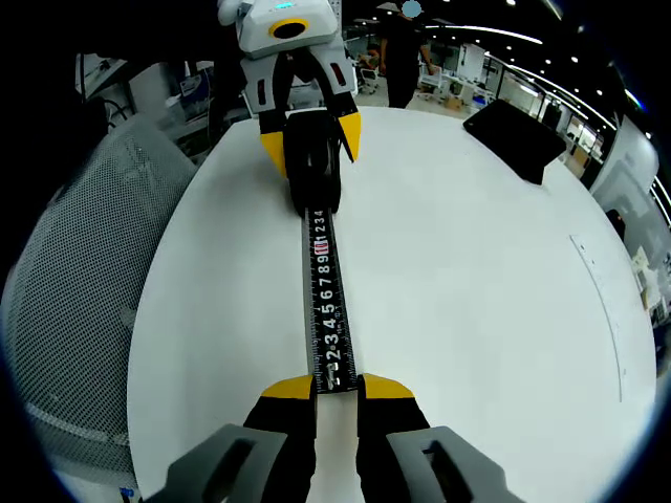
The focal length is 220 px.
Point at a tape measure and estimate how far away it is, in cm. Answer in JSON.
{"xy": [333, 369], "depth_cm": 11.8}
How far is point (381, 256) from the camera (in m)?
0.18
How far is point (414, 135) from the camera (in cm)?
31.5
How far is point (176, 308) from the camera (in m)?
0.15
